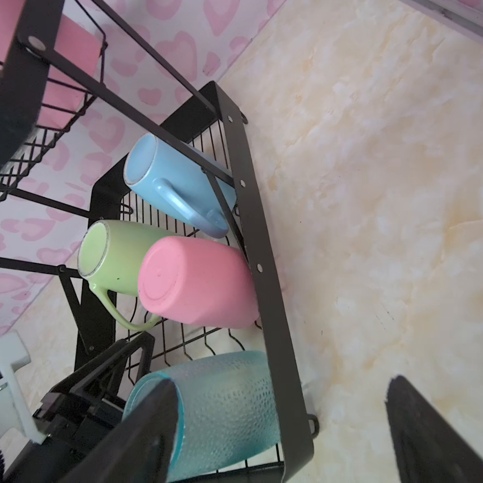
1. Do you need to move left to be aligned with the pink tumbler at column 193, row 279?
yes
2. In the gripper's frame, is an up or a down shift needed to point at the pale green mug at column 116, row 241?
In the gripper's frame, pointing straight at the pale green mug at column 116, row 241 requires the gripper to move down.
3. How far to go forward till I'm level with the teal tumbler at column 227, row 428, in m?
About 0.05 meters, forward only.
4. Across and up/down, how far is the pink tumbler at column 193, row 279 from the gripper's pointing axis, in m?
In the end effector's frame, pointing the fingers straight at the pink tumbler at column 193, row 279 calls for a shift of 0.07 meters to the left and 0.04 meters down.
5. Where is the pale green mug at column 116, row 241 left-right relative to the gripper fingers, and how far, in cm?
Roughly 17 centimeters to the left for the pale green mug at column 116, row 241.
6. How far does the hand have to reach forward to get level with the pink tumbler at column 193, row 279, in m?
Roughly 0.12 meters.
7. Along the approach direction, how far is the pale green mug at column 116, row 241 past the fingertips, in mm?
186 millimeters from the fingertips.
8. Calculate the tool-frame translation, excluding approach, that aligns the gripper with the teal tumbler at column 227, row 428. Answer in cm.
The in-plane displacement from the gripper axis to the teal tumbler at column 227, row 428 amounts to 3 centimeters to the left and 10 centimeters down.
